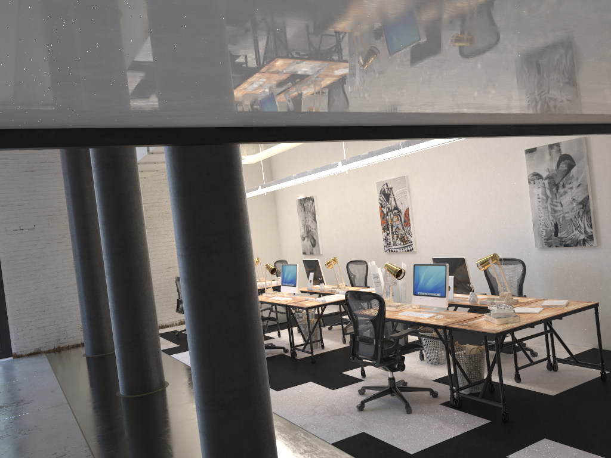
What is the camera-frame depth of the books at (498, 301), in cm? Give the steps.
Edge pixels: (479, 302), (518, 300)
Real size parallel to the image plane ≈ 39.9 cm
Apparent size = √((518 − 479)² + (302 − 300)²) = 39 px
Focal length ≈ 530 px
Depth = focal length × real size ÷ apparent size = 530 × 39.9 ÷ 39 = 542.2 cm
